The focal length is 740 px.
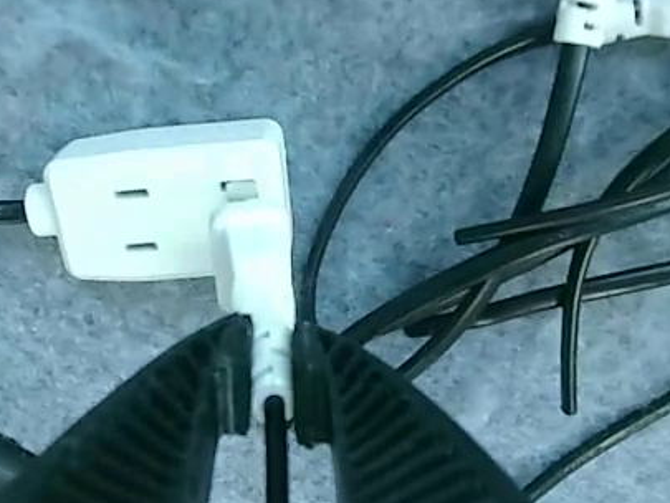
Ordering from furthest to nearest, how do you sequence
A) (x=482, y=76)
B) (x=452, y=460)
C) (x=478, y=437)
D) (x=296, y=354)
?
(x=478, y=437)
(x=482, y=76)
(x=296, y=354)
(x=452, y=460)

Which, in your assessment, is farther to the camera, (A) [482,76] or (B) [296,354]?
(A) [482,76]

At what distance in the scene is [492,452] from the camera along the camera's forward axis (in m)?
0.207

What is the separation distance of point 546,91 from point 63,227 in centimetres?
10.7

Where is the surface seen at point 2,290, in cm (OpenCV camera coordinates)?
(-8.1, 0.9, 18.3)

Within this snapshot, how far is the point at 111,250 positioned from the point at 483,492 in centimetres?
9.9

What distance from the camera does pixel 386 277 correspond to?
0.591 ft

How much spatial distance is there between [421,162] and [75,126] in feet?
0.254

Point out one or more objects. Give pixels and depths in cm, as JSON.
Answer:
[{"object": "white two-prong plug", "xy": [252, 257], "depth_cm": 13.4}, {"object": "white outlet socket", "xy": [149, 207], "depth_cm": 15.4}]

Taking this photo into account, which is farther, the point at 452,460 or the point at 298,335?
the point at 298,335

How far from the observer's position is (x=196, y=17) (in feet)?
0.500

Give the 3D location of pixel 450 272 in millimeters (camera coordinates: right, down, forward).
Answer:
(26, 5, 167)

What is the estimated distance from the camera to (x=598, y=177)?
0.557ft

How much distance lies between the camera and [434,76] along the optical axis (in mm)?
158

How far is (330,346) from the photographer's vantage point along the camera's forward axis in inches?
4.90

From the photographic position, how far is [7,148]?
0.544 feet

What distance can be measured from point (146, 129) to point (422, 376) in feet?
0.308

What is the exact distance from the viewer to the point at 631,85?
0.159m
